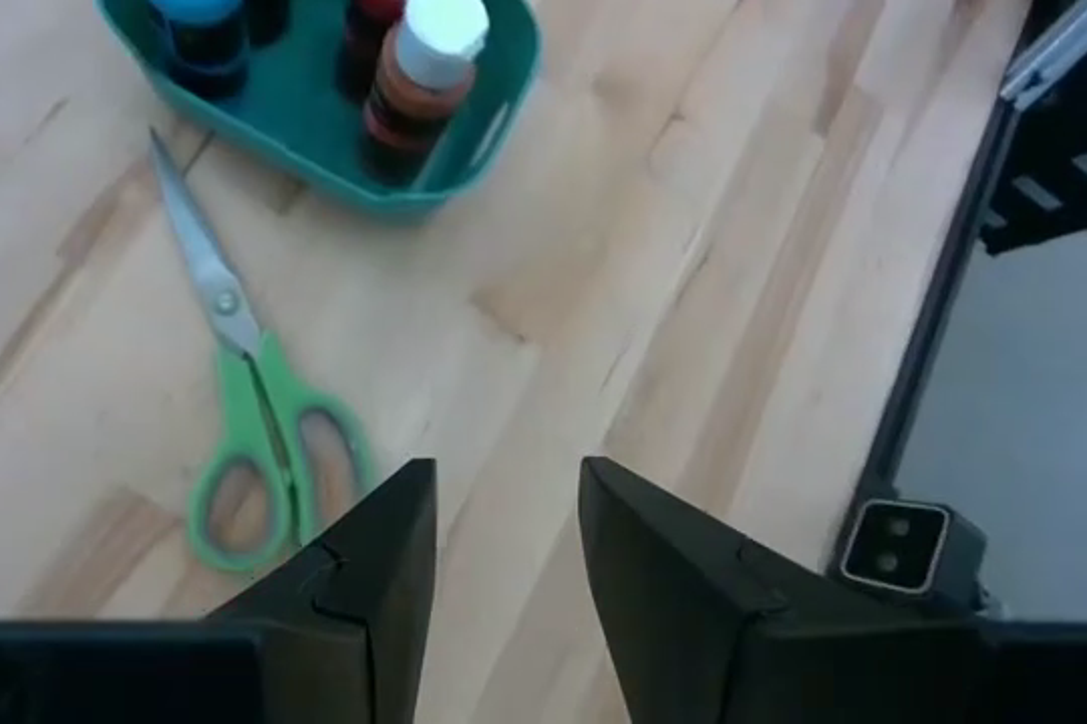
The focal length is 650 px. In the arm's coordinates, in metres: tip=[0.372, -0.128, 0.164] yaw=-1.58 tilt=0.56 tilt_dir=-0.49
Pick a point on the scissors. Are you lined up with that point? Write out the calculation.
Scissors: pixel (270, 401)
Where the gripper would land: (364, 469)
Error right in the picture ≈ -0.040 m
Error up in the picture ≈ 0.028 m
Picture right, in the arm's axes = (cos(yaw), sin(yaw)) = (cos(-1.58), sin(-1.58)) = (-0.009, -1.000)
Picture up, in the arm's axes = (-sin(yaw), cos(yaw)) = (1.000, -0.009)
Move = error right × picture right + error up × picture up = -0.040 × (-0.009, -1.000) + 0.028 × (1.000, -0.009) = (0.028, 0.040) m
Goal = tip + move = (0.372, -0.128) + (0.028, 0.040) = (0.400, -0.088) m
Length of the move = √(0.028² + 0.040²) = 0.049 m
Lined up (within 0.02 m)? 0.049 ≥ 0.02, so no
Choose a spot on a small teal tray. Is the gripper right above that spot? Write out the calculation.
Small teal tray: pixel (292, 119)
Where the gripper would land: (364, 469)
Error right in the picture ≈ -0.035 m
Error up in the picture ≈ 0.154 m
Picture right, in the arm's axes = (cos(yaw), sin(yaw)) = (cos(-1.58), sin(-1.58)) = (-0.009, -1.000)
Picture up, in the arm's axes = (-sin(yaw), cos(yaw)) = (1.000, -0.009)
Move = error right × picture right + error up × picture up = -0.035 × (-0.009, -1.000) + 0.154 × (1.000, -0.009) = (0.154, 0.034) m
Goal = tip + move = (0.372, -0.128) + (0.154, 0.034) = (0.526, -0.094) m
Length of the move = √(0.154² + 0.034²) = 0.158 m
Lined up (within 0.02 m)? 0.158 ≥ 0.02, so no
